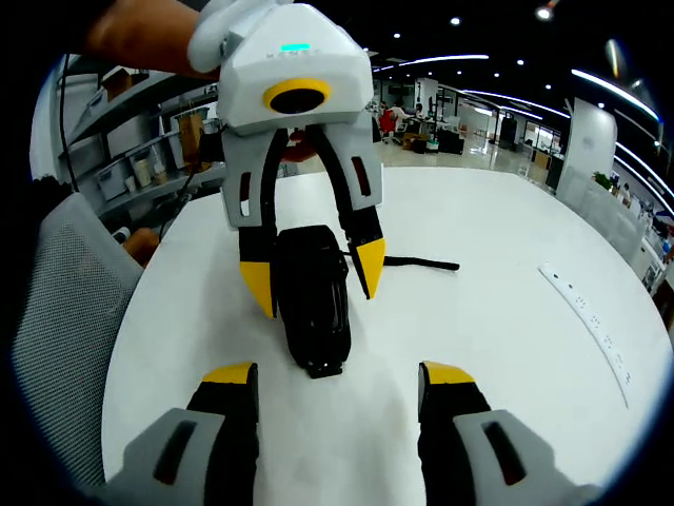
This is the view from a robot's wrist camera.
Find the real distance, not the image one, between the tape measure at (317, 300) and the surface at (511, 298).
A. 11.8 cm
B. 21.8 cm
B
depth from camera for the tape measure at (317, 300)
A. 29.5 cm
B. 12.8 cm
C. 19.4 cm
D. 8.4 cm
B
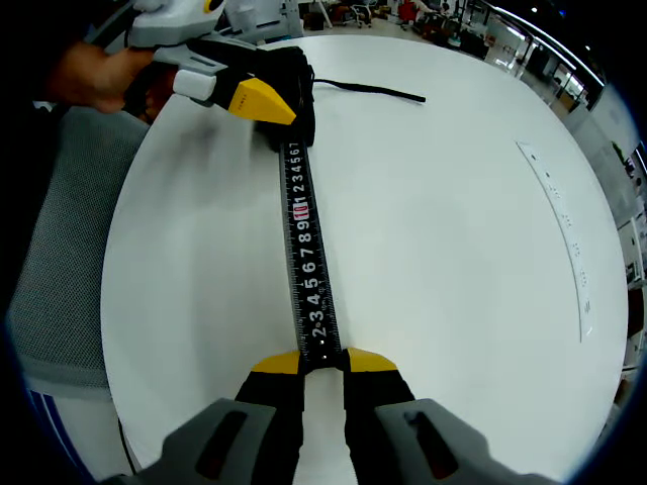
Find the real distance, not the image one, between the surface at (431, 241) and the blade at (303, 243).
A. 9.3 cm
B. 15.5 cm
A
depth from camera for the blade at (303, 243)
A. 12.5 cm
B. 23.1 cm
A
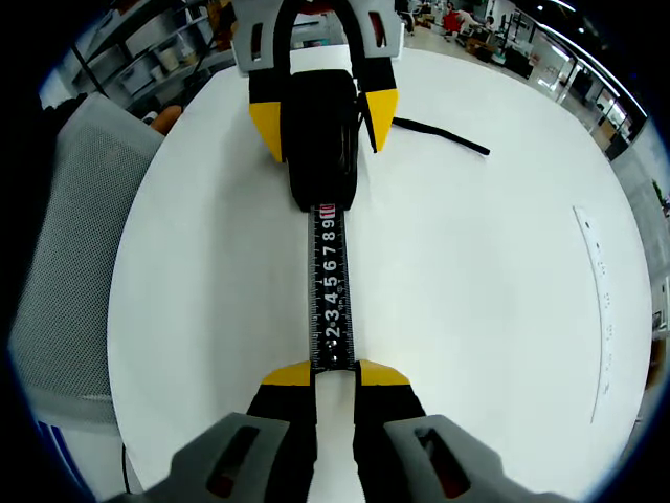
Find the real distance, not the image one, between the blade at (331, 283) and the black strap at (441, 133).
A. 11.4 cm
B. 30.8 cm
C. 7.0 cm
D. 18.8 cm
D
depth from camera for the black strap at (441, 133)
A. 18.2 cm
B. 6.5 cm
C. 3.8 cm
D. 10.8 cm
A
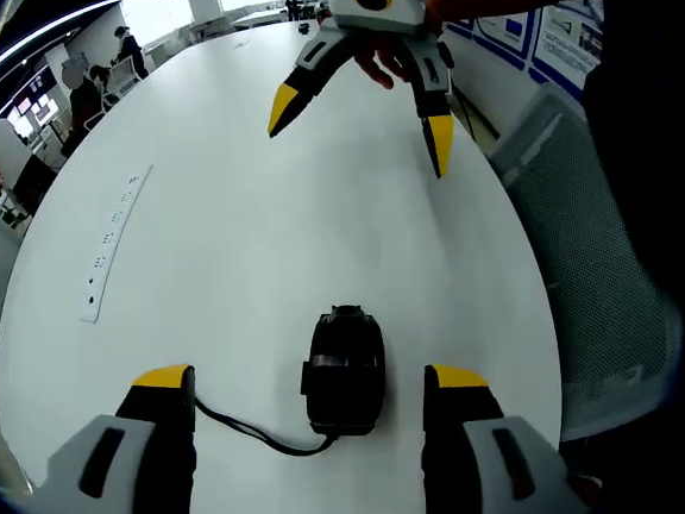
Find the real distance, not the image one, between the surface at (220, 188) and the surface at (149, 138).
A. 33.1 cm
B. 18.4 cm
A
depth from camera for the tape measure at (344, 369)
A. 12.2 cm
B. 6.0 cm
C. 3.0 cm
A
